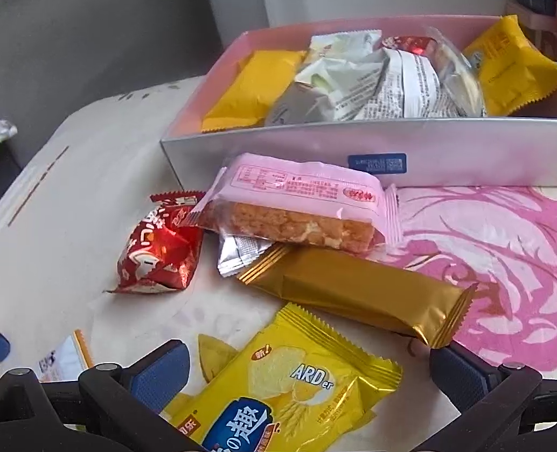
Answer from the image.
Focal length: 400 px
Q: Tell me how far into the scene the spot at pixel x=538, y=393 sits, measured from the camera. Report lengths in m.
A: Close to 0.071 meters.
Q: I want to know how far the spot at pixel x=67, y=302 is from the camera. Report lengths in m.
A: Maybe 0.220 meters.
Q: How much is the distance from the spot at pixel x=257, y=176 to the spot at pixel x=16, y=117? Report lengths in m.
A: approx 0.452 meters
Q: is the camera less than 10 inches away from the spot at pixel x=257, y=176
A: yes
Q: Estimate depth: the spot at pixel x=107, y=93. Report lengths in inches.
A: The spot at pixel x=107, y=93 sits about 25.2 inches away.
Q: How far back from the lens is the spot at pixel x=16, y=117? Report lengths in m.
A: I'd estimate 0.451 meters.
